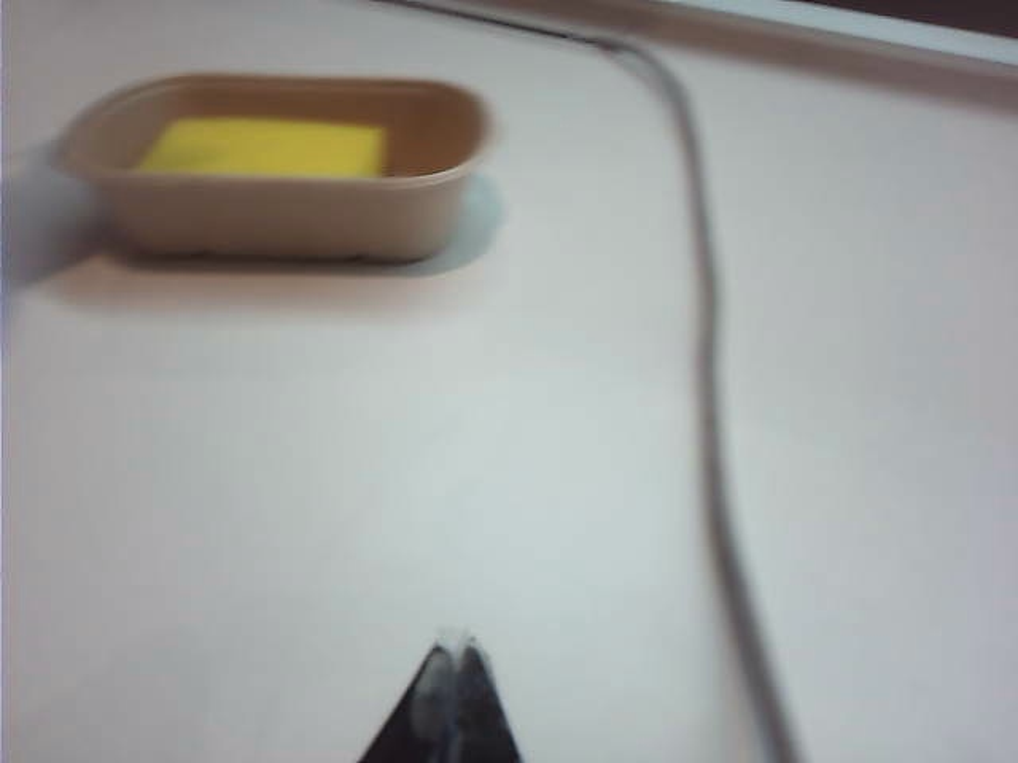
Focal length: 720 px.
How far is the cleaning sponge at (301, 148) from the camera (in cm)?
34.4
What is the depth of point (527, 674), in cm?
19.5
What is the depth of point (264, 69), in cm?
50.0
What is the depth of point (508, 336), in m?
0.30
